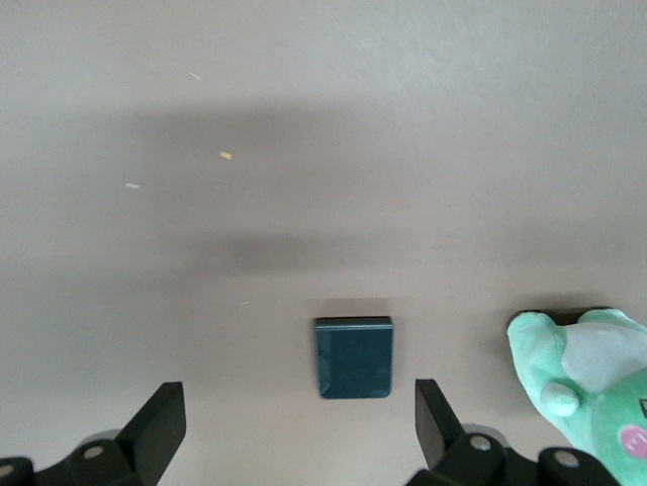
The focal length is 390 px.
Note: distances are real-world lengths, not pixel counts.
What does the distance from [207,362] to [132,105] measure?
0.242m

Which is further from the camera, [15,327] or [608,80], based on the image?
[15,327]

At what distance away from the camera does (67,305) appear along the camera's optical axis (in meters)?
0.365

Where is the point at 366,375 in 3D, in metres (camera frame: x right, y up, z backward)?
(0.038, -0.123, -0.370)

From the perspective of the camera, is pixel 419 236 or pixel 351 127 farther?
pixel 419 236

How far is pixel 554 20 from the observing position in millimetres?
270

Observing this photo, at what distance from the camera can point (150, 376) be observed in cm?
39.3

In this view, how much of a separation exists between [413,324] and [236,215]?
189 mm

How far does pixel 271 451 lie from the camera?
1.400 feet

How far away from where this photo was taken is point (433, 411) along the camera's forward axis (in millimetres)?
123

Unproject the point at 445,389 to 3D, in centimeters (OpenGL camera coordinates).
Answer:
(12.0, -14.5, -39.0)

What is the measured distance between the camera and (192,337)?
1.230 ft

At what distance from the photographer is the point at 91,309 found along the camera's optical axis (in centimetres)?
36.6

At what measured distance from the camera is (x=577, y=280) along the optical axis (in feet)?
1.124

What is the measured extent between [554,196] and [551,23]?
0.127 meters

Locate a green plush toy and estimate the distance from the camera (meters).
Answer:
[586,375], 0.272 meters

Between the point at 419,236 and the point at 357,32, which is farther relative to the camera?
the point at 419,236

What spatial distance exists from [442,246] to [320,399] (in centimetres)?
19.9

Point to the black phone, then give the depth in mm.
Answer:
[354,356], 363 mm
